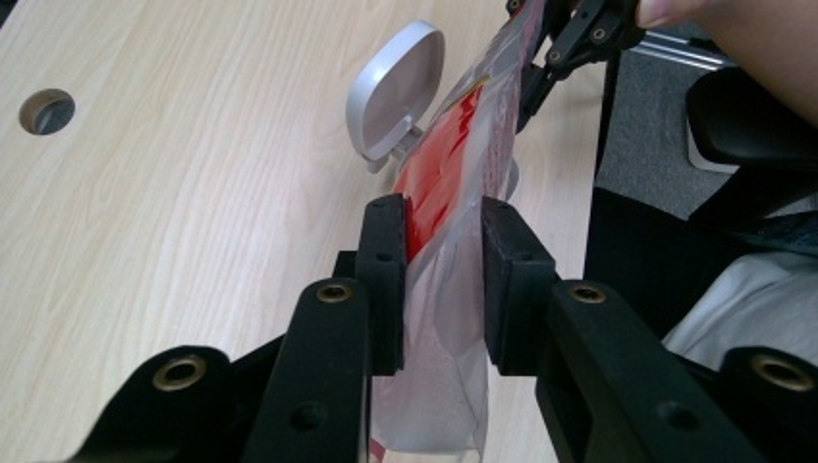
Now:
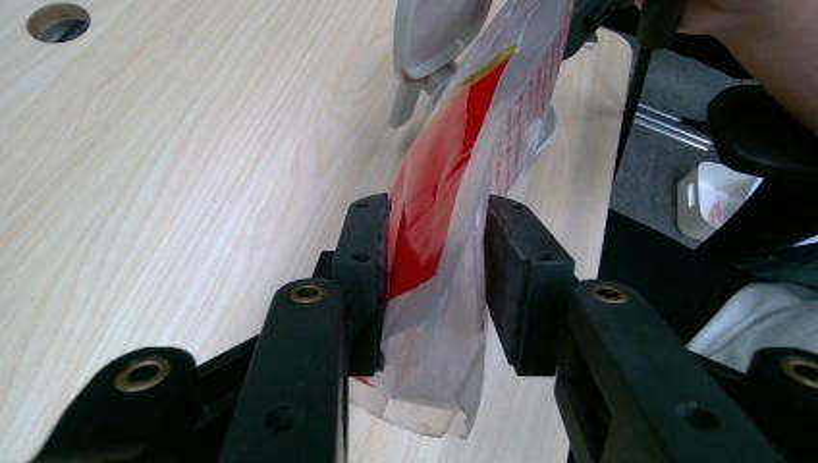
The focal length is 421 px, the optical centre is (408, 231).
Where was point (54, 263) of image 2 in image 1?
[99, 349]
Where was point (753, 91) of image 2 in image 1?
[732, 74]
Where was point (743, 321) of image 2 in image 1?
[731, 300]
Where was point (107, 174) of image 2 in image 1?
[123, 259]
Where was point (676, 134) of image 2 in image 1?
[684, 58]
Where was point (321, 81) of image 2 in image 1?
[299, 128]
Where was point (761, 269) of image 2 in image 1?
[752, 238]
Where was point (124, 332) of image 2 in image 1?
hidden
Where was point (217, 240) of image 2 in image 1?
[230, 305]
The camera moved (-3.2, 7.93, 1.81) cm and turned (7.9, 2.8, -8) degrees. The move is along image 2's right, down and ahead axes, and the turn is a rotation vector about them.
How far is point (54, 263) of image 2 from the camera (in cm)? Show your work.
In image 1: (99, 349)
Lens distortion: small
Corrected for the turn = (99, 349) rotated by (-7.9, -2.8, 8) degrees = (32, 370)
Shift in y = 370 - 263 = 107 px
Pixels from centre = 370 - 231 = 139 px
Depth = (focal length * move down - pixels from centre * move ahead) / shift = (421 * 7.93 - 139 * 1.81) / 107 = (3338.53 - 251.59) / 107 = 3086.94 / 107 = 28.8 cm
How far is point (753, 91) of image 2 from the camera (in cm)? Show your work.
In image 1: (732, 74)
Lens distortion: small
Corrected for the turn = (732, 74) rotated by (-7.9, -2.8, 8) degrees = (704, 183)
Shift in y = 183 - 91 = 92 px
Pixels from centre = 183 - 231 = -48 px
Depth = (focal length * move down - pixels from centre * move ahead) / shift = (421 * 7.93 - (-48) * 1.81) / 92 = (3338.53 - (-86.88)) / 92 = 3425.41 / 92 = 37.2 cm
